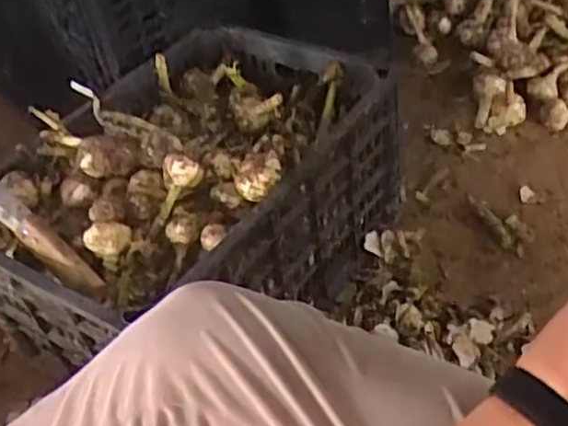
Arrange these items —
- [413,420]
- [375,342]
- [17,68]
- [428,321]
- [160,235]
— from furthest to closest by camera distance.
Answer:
1. [17,68]
2. [428,321]
3. [160,235]
4. [375,342]
5. [413,420]

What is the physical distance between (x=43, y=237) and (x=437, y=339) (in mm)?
427

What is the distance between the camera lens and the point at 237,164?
2.282 feet

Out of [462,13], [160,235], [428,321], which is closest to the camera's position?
[160,235]

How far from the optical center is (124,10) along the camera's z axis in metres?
0.93

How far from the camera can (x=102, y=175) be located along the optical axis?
0.71 meters

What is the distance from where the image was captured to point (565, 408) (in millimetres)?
334

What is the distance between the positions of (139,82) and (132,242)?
0.31 metres

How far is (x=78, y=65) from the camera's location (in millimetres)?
984

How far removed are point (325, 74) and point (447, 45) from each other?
1.734 ft

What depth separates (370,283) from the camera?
0.87 meters

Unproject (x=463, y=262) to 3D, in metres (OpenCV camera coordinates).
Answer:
(0.242, 0.067, 0.916)

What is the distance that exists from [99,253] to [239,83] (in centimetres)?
28.9

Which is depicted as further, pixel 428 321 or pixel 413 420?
pixel 428 321

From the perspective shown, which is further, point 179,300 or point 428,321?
point 428,321

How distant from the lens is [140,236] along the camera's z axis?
0.66m

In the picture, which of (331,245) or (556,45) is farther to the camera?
(556,45)

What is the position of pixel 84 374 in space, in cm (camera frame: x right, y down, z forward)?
(-14.8, 12.1, 51.9)

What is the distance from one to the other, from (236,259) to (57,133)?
253 millimetres

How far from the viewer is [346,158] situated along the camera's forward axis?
0.80 m

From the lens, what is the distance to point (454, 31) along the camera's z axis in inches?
50.00

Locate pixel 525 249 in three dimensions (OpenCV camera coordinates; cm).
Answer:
(32.8, 5.0, 92.1)

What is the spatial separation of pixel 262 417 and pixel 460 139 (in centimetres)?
73.9
